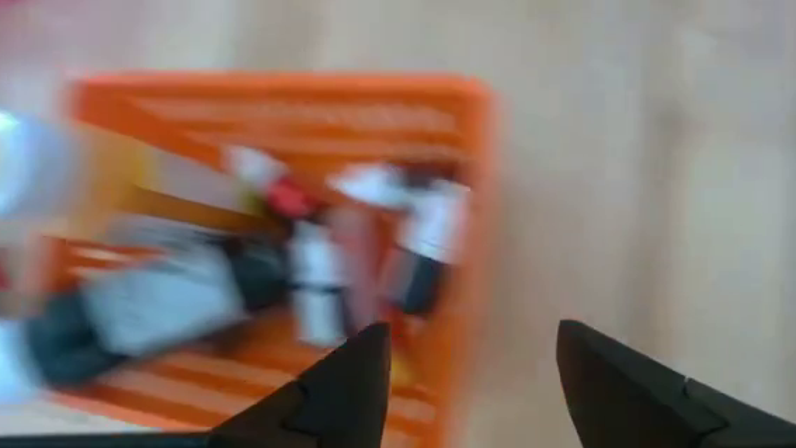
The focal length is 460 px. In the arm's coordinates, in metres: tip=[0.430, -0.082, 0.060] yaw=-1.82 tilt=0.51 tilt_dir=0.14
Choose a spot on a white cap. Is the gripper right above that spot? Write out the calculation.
White cap: at (9, 378)
Where the gripper would land: (492, 327)
Error right in the picture ≈ -0.134 m
Error up in the picture ≈ -0.013 m
Picture right, in the arm's axes = (cos(yaw), sin(yaw)) = (cos(-1.82), sin(-1.82)) = (-0.247, -0.969)
Picture up, in the arm's axes = (-sin(yaw), cos(yaw)) = (0.969, -0.247)
Move = error right · picture right + error up · picture up = -0.134 · (-0.247, -0.969) + (-0.013) · (0.969, -0.247) = (0.021, 0.133) m
Goal = tip + move = (0.430, -0.082) + (0.021, 0.133) = (0.451, 0.051) m
Distance to move = √(0.021² + 0.133²) = 0.135 m
Lined up (within 0.02 m)? 0.135 ≥ 0.02, so no
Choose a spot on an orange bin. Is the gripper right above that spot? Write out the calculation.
Orange bin: at (327, 121)
Where the gripper would land: (492, 327)
Error right in the picture ≈ -0.048 m
Error up in the picture ≈ 0.068 m
Picture right, in the arm's axes = (cos(yaw), sin(yaw)) = (cos(-1.82), sin(-1.82)) = (-0.247, -0.969)
Picture up, in the arm's axes = (-sin(yaw), cos(yaw)) = (0.969, -0.247)
Move = error right · picture right + error up · picture up = -0.048 · (-0.247, -0.969) + 0.068 · (0.969, -0.247) = (0.078, 0.030) m
Goal = tip + move = (0.430, -0.082) + (0.078, 0.030) = (0.508, -0.052) m
Distance to move = √(0.078² + 0.030²) = 0.084 m
Lined up (within 0.02 m)? 0.084 ≥ 0.02, so no
